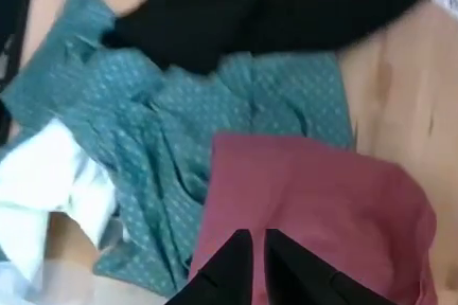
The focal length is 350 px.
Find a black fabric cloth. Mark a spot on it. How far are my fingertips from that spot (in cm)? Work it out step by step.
Where the fingertips would meet: at (265, 249), depth ≈ 10.9 cm
Black fabric cloth: at (185, 32), depth ≈ 28.1 cm
Forward = object depth - fingertip depth = 28.1 - 10.9 = 17.2 cm
Right of the fingertips ≈ -4.9 cm
Down from the fingertips ≈ -14.8 cm
Distance = √(forward² + right² + down²) = √(17.2² + (-4.9)² + (-14.8)²) = 23.2 cm
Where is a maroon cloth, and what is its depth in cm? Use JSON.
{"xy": [295, 185], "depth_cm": 22.1}
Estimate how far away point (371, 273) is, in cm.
24.0
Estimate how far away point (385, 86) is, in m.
0.28
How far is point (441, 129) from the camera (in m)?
0.27
